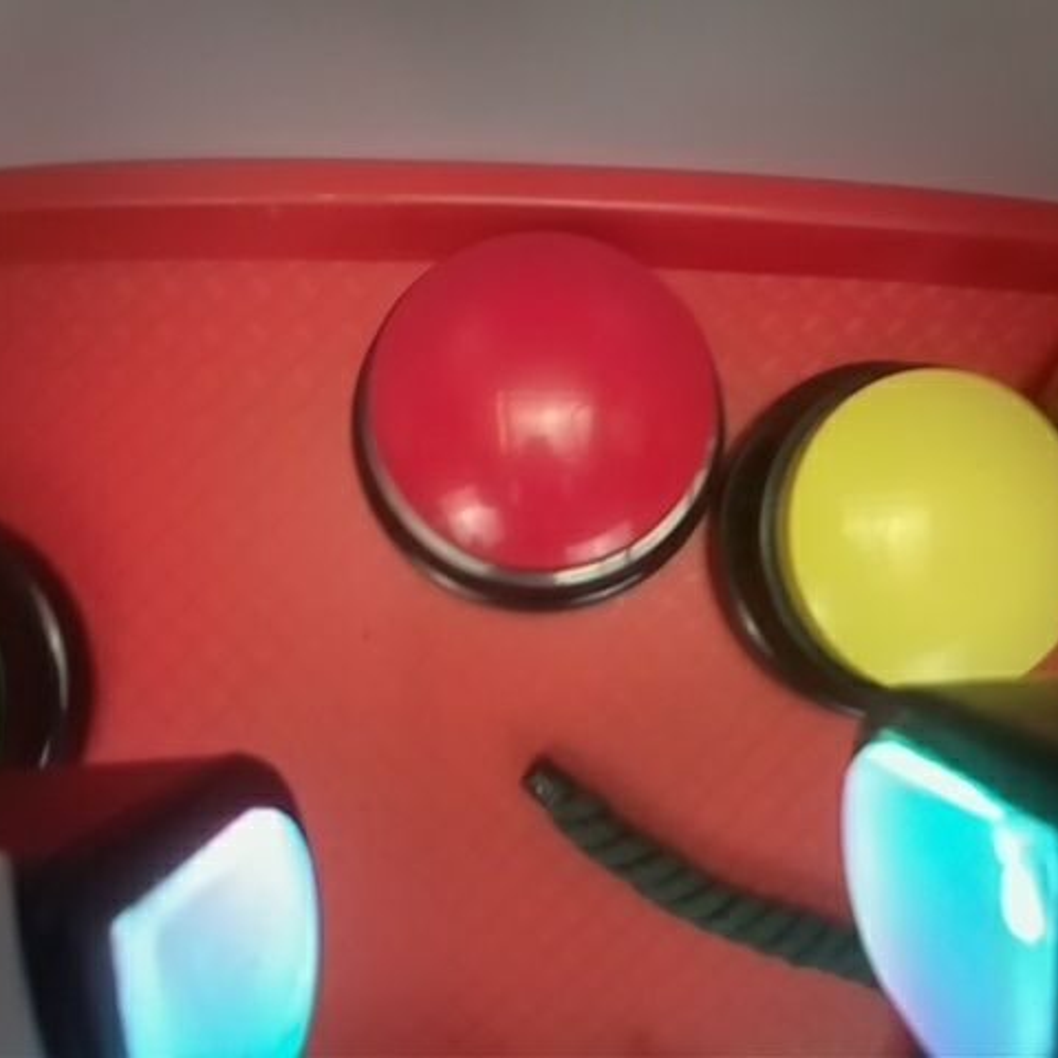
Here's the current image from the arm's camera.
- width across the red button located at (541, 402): 7.5cm
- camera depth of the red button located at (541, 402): 14.2cm
